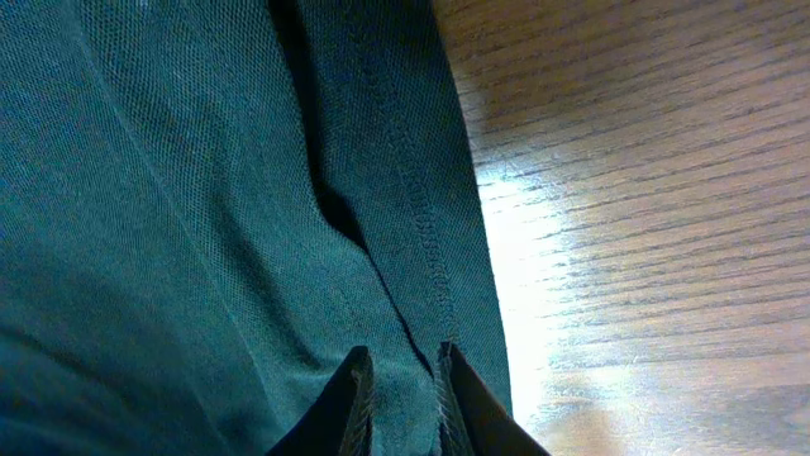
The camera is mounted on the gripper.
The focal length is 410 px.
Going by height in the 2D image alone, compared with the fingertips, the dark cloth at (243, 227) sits higher.
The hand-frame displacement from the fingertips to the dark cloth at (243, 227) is 0.05 m left, 0.02 m up and 0.04 m forward.
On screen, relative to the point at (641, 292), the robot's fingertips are lower.
